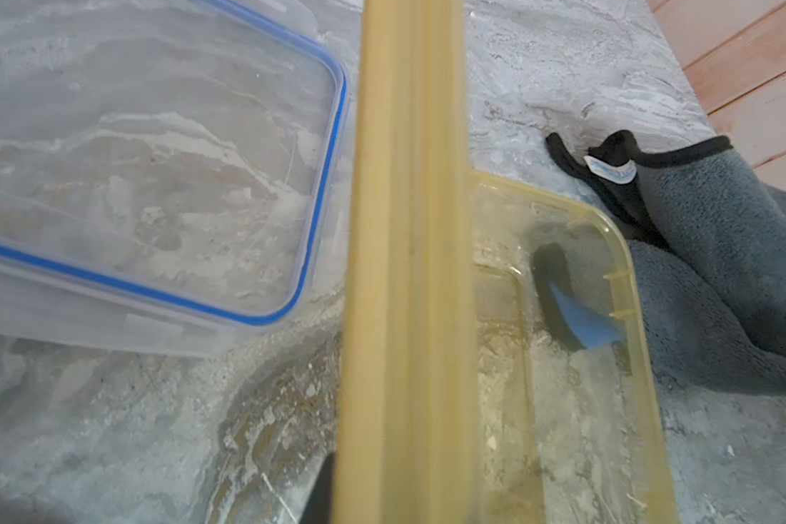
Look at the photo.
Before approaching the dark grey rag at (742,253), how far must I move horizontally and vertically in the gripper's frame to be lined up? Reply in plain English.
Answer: Shift 197 mm to the right and 56 mm down.
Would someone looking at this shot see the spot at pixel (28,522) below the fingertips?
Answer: Yes.
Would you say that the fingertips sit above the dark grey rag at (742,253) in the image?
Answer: No.
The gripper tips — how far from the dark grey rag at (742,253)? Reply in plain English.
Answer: 260 mm from the fingertips.
